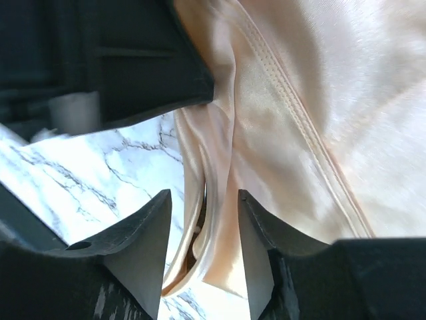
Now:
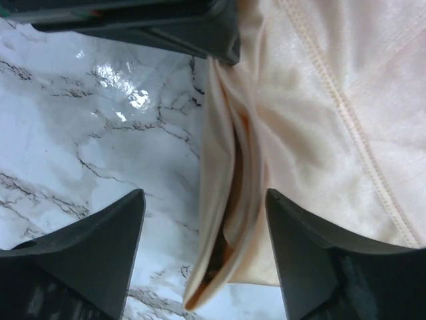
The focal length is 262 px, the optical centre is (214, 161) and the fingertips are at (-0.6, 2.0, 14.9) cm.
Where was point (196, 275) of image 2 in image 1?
[172, 267]
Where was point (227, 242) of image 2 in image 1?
[193, 254]
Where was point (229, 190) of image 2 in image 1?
[200, 207]
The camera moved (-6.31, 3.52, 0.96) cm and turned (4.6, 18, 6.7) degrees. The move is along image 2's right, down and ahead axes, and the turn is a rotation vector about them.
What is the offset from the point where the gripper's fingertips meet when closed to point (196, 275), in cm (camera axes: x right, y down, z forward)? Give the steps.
Match in image 1: (172, 267)
Lens distortion: small
Without the rotation = (172, 267) rotated by (-4.6, -18, -6.7) degrees = (93, 315)
Parallax in x = 93 - 196 = -103 px
Pixels from centre = 93 - 214 = -121 px
Depth = (focal length × move right - pixels from centre × move ahead) / parallax = (262 × (-6.31) - (-121) × 0.96) / (-103) = (-1653.22 - (-116.16)) / (-103) = -1537.06 / (-103) = 14.9 cm
Right of the camera = (x - centre x) × depth / focal length = (196 - 214) × 14.9 / 262 = -1.0 cm
Down from the camera = (y - centre y) × depth / focal length = (275 - 161) × 14.9 / 262 = 6.5 cm
Offset = (right, down, depth) - fingertips = (-1.0, 6.5, 14.9) - (-0.6, 2.0, 14.9) = (-0.4, 4.5, 0.0) cm
Between the fingers? no
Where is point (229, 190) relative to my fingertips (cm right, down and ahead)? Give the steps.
Match in image 1: (200, 207)
Lens distortion: small
Without the rotation = (200, 207) rotated by (-4.6, -18, -6.7) degrees = (120, 240)
Parallax in x = 120 - 229 = -109 px
Pixels from centre = 120 - 214 = -94 px
Depth = (focal length × move right - pixels from centre × move ahead) / parallax = (262 × (-6.31) - (-94) × 0.96) / (-109) = (-1653.22 - (-90.24)) / (-109) = -1562.98 / (-109) = 14.3 cm
Right of the camera = (x - centre x) × depth / focal length = (229 - 214) × 14.3 / 262 = 0.8 cm
Down from the camera = (y - centre y) × depth / focal length = (190 - 161) × 14.3 / 262 = 1.6 cm
Offset = (right, down, depth) - fingertips = (0.8, 1.6, 14.3) - (-0.6, 2.0, 14.9) = (1.4, -0.4, -0.6) cm
Between the fingers? yes
